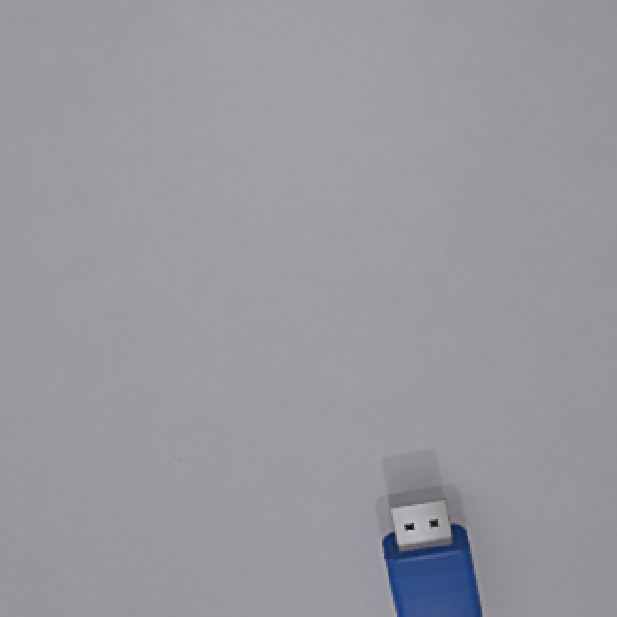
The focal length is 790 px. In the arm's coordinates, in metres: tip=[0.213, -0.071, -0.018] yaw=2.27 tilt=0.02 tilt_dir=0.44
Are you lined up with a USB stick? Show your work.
USB stick: at (431, 576)
Spot straight below the gripper: (325, 264)
Offset right in the image ≈ 0.026 m
Offset up in the image ≈ -0.069 m
Image right, in the arm's axes = (cos(yaw), sin(yaw)) = (cos(2.27), sin(2.27)) = (-0.644, 0.765)
Image up, in the arm's axes = (-sin(yaw), cos(yaw)) = (-0.765, -0.644)
Move = offset right * image right + offset up * image up = 0.026 * (-0.644, 0.765) + (-0.069) * (-0.765, -0.644) = (0.036, 0.064) m
Goal = tip + move = (0.213, -0.071) + (0.036, 0.064) = (0.249, -0.007) m
Distance to move = sqrt(0.036^2 + 0.064^2) = 0.073 m
Lined up (within 0.02 m)? 0.073 >= 0.02, so no
